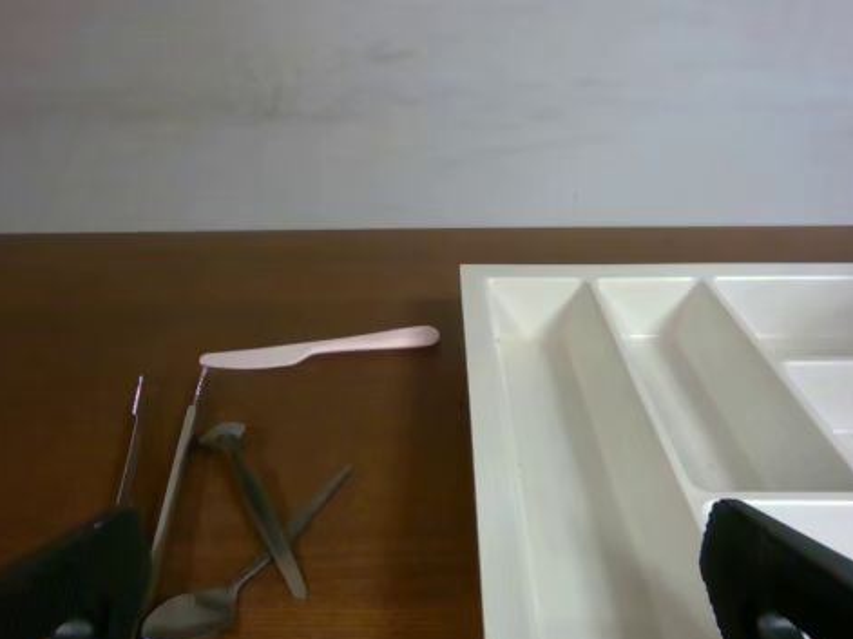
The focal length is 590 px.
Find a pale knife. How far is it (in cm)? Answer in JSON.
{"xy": [317, 350], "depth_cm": 43.1}
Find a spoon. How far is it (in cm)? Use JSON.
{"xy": [201, 612], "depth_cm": 26.1}
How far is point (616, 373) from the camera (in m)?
0.348
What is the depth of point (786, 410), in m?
0.316
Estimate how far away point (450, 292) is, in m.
0.509
